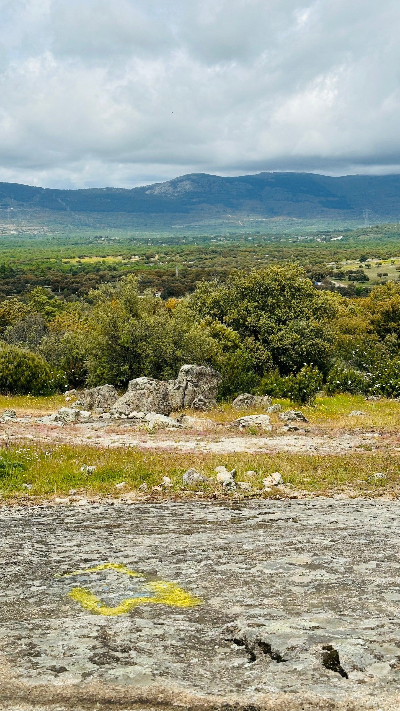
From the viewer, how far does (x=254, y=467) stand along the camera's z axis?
1332cm

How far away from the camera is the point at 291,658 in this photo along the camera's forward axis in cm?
339

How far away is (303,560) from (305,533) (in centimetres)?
139

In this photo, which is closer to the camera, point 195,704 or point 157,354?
point 195,704

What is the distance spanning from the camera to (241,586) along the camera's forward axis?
476 centimetres

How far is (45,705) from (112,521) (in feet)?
17.9

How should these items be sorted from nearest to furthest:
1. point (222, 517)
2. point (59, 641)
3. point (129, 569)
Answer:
point (59, 641) < point (129, 569) < point (222, 517)

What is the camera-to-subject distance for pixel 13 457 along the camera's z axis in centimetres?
1366

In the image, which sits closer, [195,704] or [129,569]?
[195,704]

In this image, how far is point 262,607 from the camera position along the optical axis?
4.25 m

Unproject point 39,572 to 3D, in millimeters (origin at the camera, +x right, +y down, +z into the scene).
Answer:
(-1637, 2209, 5445)

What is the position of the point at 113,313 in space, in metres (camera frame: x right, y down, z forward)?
(-5.43, -2.65, 33.44)

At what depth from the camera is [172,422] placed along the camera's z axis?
21.0 metres

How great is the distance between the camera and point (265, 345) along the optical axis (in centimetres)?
4053

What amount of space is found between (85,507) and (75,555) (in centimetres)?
409

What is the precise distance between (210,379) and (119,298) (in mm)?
9699

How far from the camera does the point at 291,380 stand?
101 feet

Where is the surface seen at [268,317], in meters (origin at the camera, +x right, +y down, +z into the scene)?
(5.30, -2.93, 41.28)

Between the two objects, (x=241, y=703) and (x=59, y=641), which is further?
(x=59, y=641)

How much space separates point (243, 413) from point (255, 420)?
193 inches

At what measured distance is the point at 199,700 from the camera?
9.86ft

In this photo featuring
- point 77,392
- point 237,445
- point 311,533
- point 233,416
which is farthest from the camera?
point 77,392

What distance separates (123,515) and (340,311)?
6117cm
